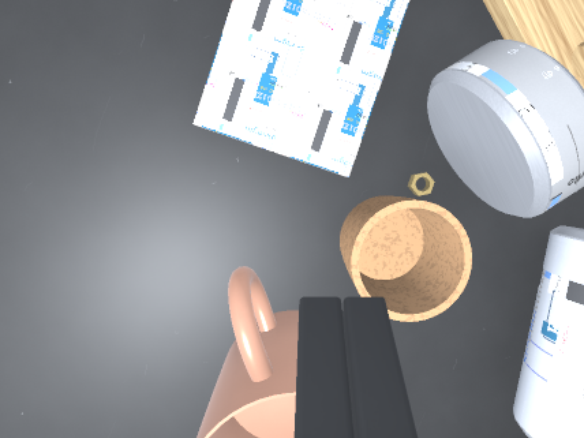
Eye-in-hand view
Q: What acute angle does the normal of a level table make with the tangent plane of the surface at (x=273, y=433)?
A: 90 degrees
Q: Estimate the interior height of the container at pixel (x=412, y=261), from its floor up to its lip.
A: 5 cm
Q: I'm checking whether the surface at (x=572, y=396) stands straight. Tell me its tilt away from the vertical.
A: 38 degrees
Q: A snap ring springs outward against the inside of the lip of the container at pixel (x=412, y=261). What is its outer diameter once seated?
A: 5 cm
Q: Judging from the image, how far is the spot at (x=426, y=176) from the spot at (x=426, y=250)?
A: 4 cm
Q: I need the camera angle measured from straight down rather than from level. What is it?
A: 8 degrees
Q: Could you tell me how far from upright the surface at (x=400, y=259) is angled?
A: 90 degrees
